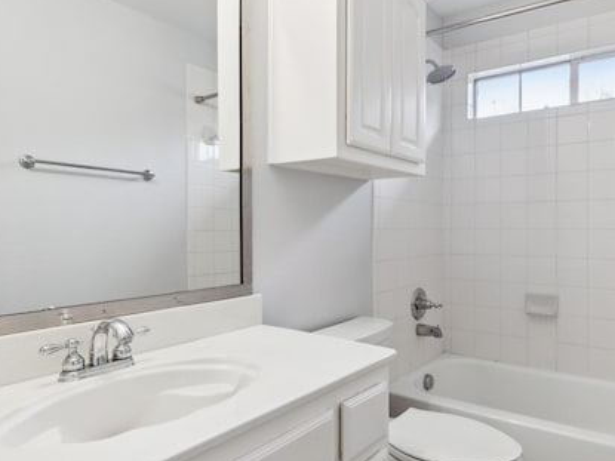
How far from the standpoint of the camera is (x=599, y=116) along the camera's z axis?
6.57 feet

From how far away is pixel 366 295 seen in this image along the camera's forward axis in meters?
1.93

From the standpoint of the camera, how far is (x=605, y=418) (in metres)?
1.91

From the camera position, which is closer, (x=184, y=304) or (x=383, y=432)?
(x=383, y=432)

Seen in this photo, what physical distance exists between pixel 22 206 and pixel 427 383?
1.89 meters

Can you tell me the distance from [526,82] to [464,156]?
1.77 feet

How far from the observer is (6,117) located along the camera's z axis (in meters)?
0.98

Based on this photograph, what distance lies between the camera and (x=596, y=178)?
201 centimetres

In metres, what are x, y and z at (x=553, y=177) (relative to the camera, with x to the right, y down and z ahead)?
(1.34, -0.29, 2.15)

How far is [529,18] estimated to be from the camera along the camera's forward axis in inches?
87.6

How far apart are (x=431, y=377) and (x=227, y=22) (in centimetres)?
188

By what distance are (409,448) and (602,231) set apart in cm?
152

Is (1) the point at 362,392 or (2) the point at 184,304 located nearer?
(1) the point at 362,392

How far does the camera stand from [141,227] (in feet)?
3.97

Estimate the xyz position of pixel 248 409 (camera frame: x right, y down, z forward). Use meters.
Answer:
(-0.10, 0.30, 0.73)

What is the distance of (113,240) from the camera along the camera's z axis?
1149mm

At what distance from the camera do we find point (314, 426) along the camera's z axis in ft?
2.71

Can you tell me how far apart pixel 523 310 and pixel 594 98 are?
3.94 feet

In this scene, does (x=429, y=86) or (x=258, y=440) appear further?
(x=429, y=86)

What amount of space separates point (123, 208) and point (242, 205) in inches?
14.0

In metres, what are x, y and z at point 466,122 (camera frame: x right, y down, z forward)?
(0.97, -0.65, 2.47)

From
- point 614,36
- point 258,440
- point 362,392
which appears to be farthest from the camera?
point 614,36

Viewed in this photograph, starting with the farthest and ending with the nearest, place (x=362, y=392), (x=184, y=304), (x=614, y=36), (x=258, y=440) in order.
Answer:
(x=614, y=36) > (x=184, y=304) > (x=362, y=392) > (x=258, y=440)
